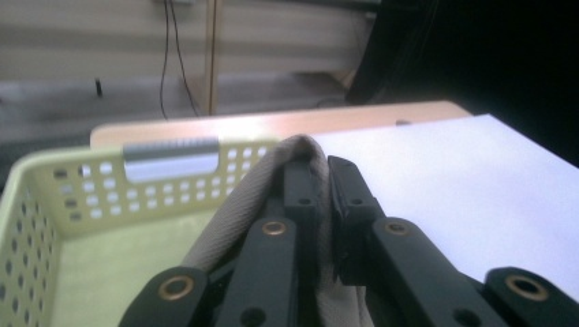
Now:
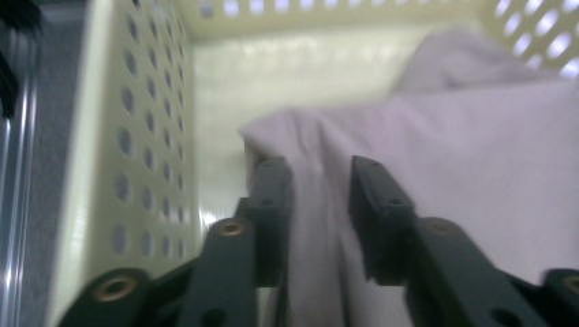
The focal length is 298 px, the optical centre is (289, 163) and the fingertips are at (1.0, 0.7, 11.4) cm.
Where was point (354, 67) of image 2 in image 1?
[189, 240]
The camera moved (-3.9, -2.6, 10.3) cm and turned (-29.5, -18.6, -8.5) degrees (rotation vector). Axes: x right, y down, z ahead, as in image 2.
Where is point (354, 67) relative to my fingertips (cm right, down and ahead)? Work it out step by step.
In image 1: (189, 240)
Lens distortion: small
Without the rotation = (189, 240) rotated by (29.5, 18.6, 8.5) degrees = (292, 74)
Shift in x = 292 - 354 = -62 px
Pixels from centre = 292 - 289 = 3 px
Depth = (focal length · move right - pixels from centre · move ahead) / shift = (298 · (-3.9) - 3 · 10.3) / (-62) = (-1162.2 - 30.9) / (-62) = -1193.1 / (-62) = 19.2 cm
Right of the camera = (x - centre x) · depth / focal length = (354 - 289) · 19.2 / 298 = 4.2 cm
Down from the camera = (y - centre y) · depth / focal length = (67 - 163) · 19.2 / 298 = -6.2 cm
From the fingertips = (right, down, depth) - fingertips = (4.2, -6.2, 19.2) - (1.0, 0.7, 11.4) = (3.2, -6.9, 7.8) cm
Is that point where the fingertips would close? no
